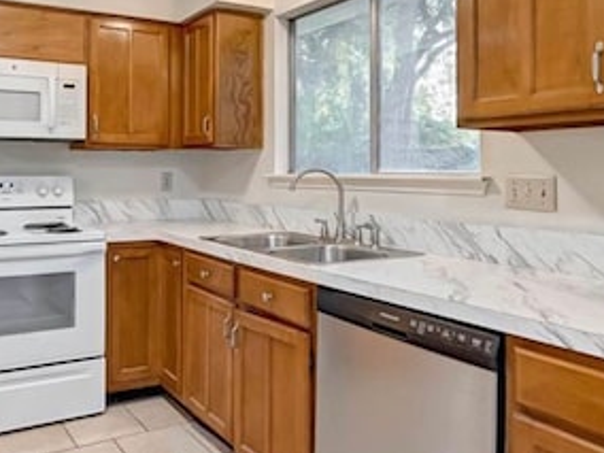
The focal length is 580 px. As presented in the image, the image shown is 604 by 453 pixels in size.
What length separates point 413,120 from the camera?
8.55 ft

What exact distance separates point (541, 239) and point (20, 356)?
86.0 inches

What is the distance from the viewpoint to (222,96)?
316 cm

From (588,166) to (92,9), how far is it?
248cm

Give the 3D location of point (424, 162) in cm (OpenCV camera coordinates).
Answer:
(49, -28, 258)

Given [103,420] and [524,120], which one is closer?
[524,120]

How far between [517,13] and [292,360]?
1.29m

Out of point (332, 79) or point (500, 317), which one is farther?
point (332, 79)

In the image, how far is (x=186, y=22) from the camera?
10.9 feet

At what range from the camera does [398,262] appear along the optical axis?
2134mm

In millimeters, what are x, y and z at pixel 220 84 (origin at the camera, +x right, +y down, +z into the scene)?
(-466, -793, 3147)

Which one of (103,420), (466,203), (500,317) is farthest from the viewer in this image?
(103,420)

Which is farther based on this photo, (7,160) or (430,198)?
(7,160)

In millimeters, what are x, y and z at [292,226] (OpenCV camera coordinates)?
(-73, -5, 3089)

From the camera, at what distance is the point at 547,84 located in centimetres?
171

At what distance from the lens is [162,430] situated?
272cm

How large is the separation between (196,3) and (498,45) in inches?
75.5

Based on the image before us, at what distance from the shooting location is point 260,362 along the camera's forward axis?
7.41ft

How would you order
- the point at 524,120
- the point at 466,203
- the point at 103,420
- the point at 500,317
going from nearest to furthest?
the point at 500,317 → the point at 524,120 → the point at 466,203 → the point at 103,420

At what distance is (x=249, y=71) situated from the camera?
3.26m

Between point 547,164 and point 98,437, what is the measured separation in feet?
6.99

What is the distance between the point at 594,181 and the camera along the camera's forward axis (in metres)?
1.95

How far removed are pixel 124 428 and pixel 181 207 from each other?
1.50 metres
